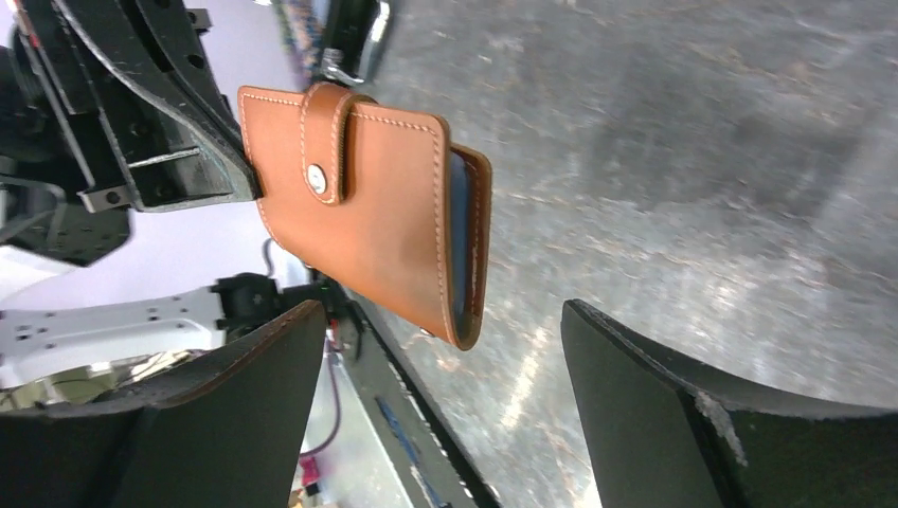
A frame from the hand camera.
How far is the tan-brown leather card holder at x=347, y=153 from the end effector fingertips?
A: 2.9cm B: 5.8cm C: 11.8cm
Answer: B
